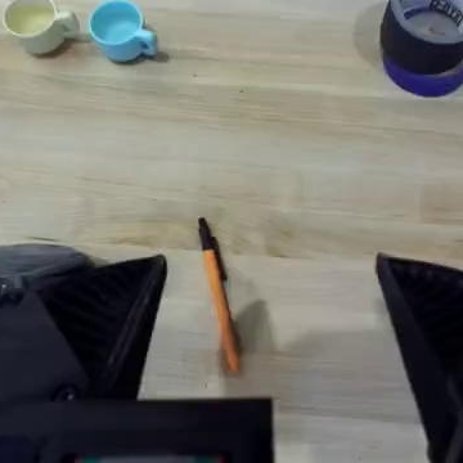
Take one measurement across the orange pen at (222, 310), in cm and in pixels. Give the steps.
Physical size ≈ 14.3 cm
Opposite edges: (205, 219), (234, 372)
Size in the image = sqrt((234 - 205)^2 + (372 - 219)^2) = 156 px
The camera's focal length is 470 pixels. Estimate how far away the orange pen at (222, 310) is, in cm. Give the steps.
Depth = focal length * physical size / size in the image = 470 * 14.3 / 156 = 43.1 cm
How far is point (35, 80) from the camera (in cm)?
50.3
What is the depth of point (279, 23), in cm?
52.5
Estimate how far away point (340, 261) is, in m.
0.45
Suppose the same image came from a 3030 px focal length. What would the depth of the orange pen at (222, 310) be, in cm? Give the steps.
Depth = focal length * physical size / size in the image = 3030 * 14.3 / 156 = 277.8 cm
